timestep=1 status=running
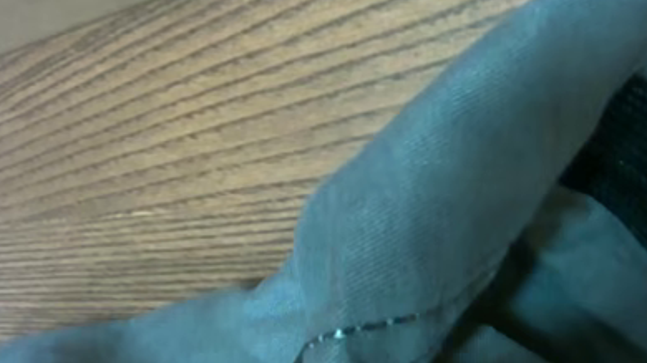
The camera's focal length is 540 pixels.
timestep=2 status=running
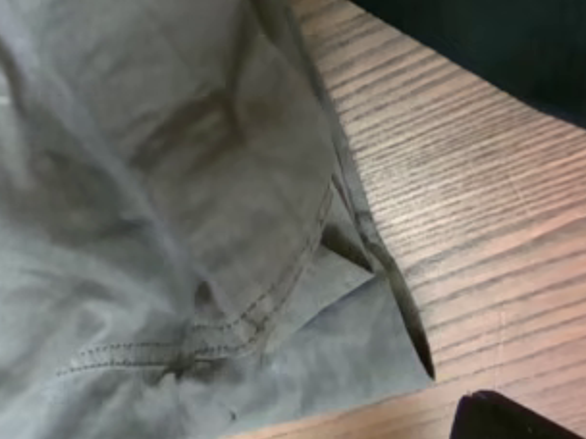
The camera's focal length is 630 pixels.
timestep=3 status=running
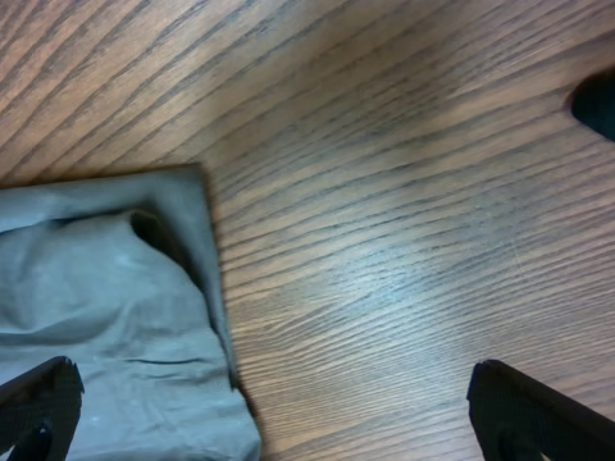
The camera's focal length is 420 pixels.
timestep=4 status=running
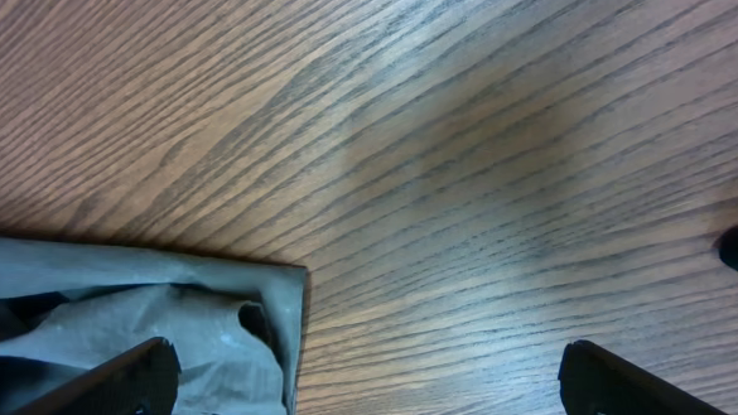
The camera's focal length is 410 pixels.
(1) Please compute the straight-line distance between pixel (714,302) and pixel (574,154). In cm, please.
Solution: 8.8
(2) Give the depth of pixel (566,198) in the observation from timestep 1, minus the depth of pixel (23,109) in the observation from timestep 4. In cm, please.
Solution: -11.5
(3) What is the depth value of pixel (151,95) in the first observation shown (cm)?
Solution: 20.2
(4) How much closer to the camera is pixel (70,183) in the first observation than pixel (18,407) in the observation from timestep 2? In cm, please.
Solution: 3.4
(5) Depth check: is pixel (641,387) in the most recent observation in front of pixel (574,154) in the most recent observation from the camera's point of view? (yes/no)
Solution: yes
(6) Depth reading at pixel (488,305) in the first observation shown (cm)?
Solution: 11.4
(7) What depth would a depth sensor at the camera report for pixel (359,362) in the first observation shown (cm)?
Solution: 7.9
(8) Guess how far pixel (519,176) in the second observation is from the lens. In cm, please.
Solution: 22.5
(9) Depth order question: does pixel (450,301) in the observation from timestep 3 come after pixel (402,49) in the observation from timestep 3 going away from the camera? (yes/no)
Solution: yes
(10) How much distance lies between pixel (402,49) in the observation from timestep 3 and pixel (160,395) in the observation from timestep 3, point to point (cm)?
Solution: 22.8
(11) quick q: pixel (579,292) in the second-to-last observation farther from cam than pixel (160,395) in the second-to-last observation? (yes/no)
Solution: no
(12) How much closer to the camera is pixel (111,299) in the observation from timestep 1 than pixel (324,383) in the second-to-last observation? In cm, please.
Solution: 4.0
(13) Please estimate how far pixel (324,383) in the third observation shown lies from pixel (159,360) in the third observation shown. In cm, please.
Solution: 9.6
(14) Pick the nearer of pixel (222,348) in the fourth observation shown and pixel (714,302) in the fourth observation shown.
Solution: pixel (714,302) in the fourth observation shown
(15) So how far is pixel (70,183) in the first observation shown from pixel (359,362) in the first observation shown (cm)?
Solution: 18.1
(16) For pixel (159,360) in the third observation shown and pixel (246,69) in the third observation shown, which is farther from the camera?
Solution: pixel (159,360) in the third observation shown
